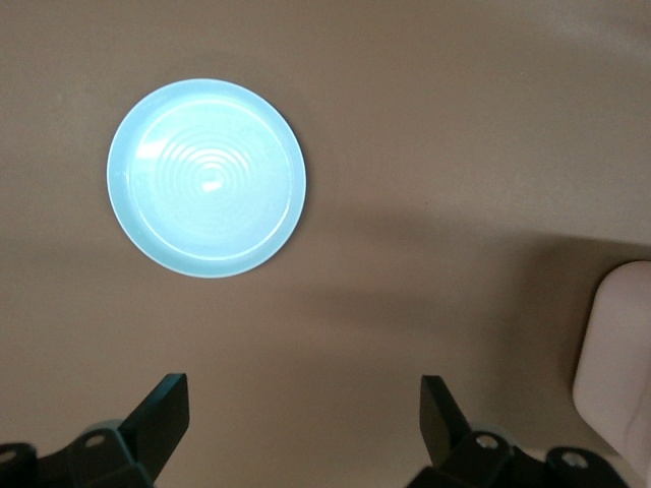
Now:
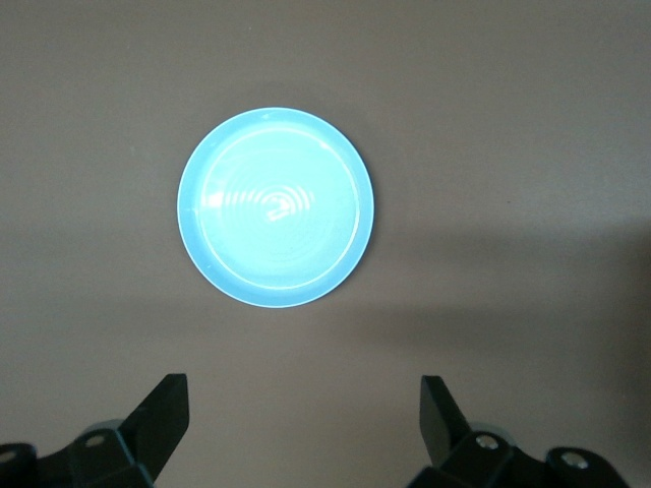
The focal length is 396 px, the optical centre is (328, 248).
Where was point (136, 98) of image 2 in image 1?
[68, 42]
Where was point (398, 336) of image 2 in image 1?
[315, 312]
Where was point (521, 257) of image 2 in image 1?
[431, 252]
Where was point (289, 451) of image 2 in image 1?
[202, 412]
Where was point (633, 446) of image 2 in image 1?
[496, 417]
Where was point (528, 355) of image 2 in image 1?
[426, 338]
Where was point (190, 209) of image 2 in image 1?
[121, 170]
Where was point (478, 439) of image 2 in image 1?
on the gripper
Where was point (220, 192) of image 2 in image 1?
[154, 157]
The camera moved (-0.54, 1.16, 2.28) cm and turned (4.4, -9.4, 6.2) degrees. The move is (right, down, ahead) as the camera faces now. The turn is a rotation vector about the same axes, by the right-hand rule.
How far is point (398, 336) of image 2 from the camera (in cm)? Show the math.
In image 1: (315, 312)
Lens distortion: small
With the camera's turn undone = (315, 312) rotated by (-4.4, 9.4, -6.2) degrees = (389, 342)
Shift in x = 389 - 398 = -9 px, too small to triangulate
Estimated depth: about 38.4 cm
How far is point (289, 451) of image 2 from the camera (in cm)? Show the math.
In image 1: (202, 412)
Lens distortion: small
With the camera's turn undone = (202, 412) rotated by (-4.4, 9.4, -6.2) degrees = (287, 452)
Shift in x = 287 - 289 = -2 px, too small to triangulate
Estimated depth: about 40.2 cm
